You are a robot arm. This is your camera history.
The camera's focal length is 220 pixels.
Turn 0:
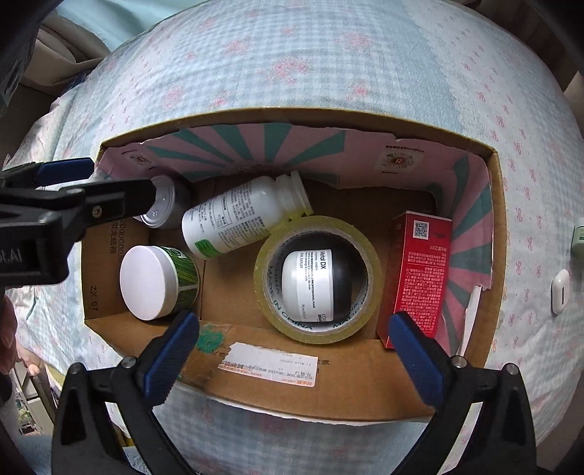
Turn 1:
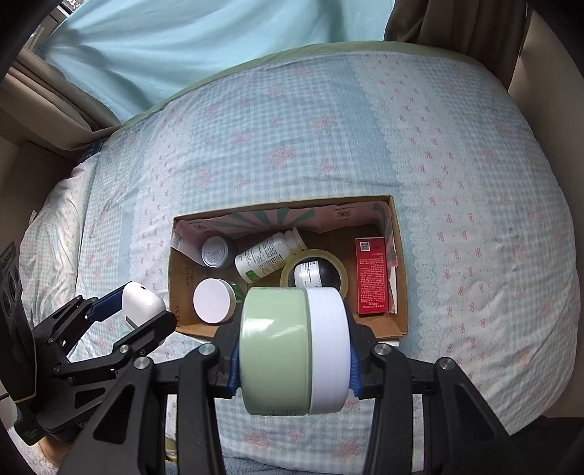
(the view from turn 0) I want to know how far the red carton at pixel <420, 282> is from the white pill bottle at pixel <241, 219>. around 14.0 centimetres
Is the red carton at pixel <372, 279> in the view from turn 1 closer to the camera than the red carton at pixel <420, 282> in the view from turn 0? no
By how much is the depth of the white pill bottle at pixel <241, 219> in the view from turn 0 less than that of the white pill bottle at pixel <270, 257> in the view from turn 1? 15.7 centimetres
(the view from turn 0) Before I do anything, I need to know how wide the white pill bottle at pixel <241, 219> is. around 4.6 centimetres
